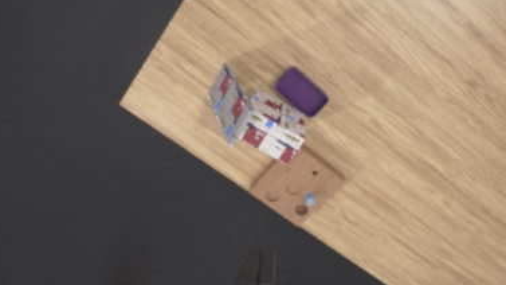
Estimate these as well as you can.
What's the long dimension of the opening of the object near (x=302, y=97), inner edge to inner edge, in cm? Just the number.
8.0
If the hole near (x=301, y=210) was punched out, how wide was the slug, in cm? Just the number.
2.5
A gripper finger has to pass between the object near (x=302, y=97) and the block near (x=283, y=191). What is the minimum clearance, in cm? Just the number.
4.9
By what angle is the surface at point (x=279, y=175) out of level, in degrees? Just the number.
1
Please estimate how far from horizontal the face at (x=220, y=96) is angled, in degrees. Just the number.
61
